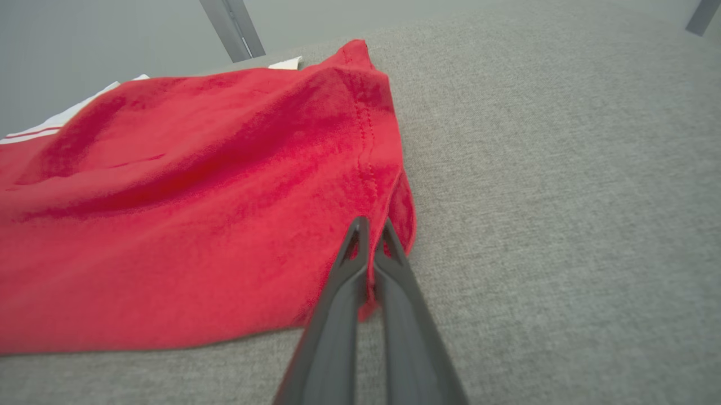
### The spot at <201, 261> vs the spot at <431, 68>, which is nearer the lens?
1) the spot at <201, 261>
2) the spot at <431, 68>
1)

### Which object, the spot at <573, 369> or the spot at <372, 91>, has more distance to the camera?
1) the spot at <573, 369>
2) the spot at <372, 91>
2)

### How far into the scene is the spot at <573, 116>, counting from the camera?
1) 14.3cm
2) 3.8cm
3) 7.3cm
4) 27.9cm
1)

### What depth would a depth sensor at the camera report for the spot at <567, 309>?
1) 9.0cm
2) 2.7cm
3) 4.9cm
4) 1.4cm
1)

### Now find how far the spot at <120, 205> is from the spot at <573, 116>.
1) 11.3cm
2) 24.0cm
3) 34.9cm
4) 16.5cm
2)

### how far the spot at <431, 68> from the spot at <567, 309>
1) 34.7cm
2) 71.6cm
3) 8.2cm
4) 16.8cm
4)

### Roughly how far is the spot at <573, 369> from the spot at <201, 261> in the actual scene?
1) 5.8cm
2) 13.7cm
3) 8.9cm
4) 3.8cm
2)

